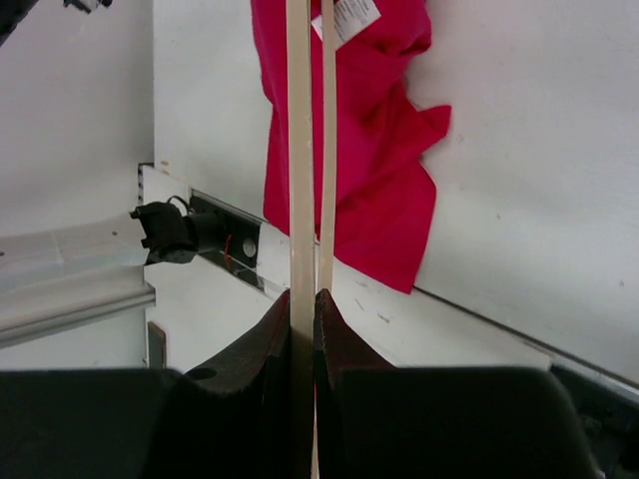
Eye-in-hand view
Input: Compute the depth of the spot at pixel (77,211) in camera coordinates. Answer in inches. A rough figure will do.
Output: Approx. 31 inches.
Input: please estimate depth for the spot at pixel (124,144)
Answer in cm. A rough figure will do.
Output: Approx. 81 centimeters.
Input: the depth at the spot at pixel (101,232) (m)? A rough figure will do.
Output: Approx. 0.51 meters.
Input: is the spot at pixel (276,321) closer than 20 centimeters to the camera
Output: Yes.
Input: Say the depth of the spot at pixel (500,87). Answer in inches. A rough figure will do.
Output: Approx. 13 inches.
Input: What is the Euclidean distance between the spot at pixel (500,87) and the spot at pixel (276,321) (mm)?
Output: Approx. 328 millimeters.
